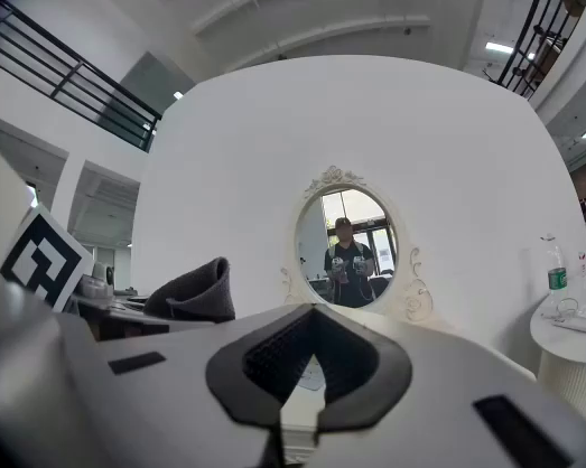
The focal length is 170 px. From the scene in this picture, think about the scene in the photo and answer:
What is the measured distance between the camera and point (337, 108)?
0.793 m

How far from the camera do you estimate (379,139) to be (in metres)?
0.685

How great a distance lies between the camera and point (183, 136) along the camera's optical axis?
4.497 feet

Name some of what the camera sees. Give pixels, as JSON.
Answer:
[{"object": "mirror", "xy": [346, 246]}, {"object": "cloth", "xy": [197, 289]}]

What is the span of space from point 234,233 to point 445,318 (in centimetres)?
107.6

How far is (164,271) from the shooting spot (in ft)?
3.746

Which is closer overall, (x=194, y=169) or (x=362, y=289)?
(x=362, y=289)

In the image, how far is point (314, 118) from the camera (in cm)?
83.5

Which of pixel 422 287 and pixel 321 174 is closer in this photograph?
pixel 422 287

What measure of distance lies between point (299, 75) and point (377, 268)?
137.9 cm

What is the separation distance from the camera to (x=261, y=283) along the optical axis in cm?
81.6

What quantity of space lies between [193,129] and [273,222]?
1.332 meters

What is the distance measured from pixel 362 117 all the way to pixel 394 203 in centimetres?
51.0

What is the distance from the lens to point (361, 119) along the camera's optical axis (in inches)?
28.86

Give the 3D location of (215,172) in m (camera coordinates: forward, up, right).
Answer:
(1.059, 0.402, -0.525)

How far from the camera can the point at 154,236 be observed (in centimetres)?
127.1

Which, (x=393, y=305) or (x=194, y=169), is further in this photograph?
(x=194, y=169)

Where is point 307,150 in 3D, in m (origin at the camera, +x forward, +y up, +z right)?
(0.818, 0.434, 0.070)
